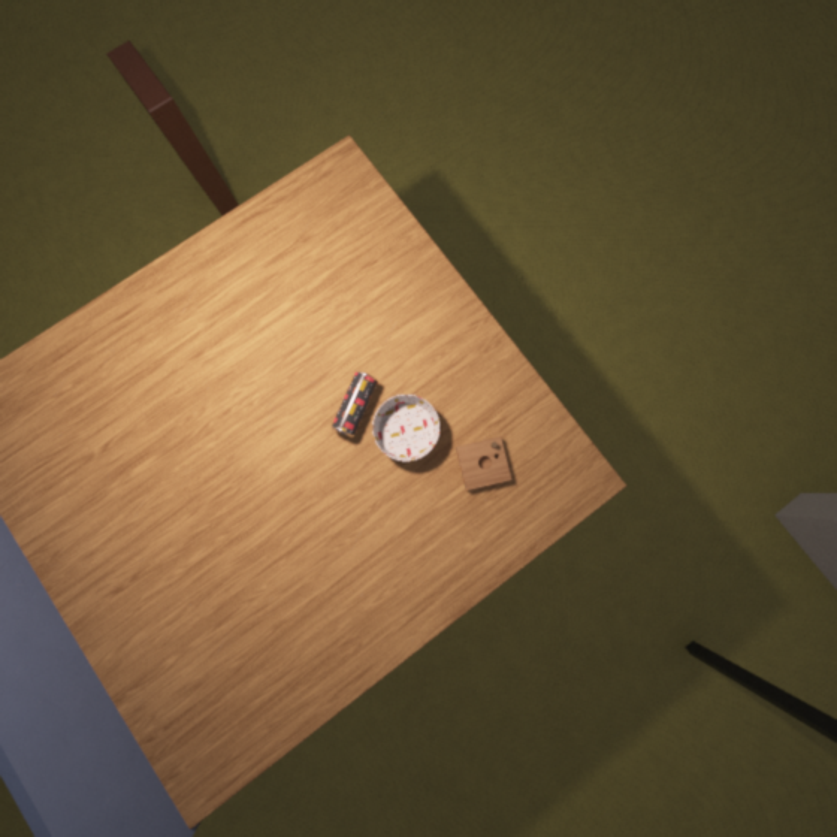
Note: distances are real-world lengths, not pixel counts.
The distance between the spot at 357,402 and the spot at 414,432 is 13.8 centimeters.
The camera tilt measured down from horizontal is 82°.
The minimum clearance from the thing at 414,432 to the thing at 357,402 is 2.8 centimeters.
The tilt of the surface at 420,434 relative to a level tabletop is 0°.
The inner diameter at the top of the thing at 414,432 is 13.6 centimeters.
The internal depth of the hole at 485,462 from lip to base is 1.6 centimeters.
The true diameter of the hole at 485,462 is 2.9 centimeters.
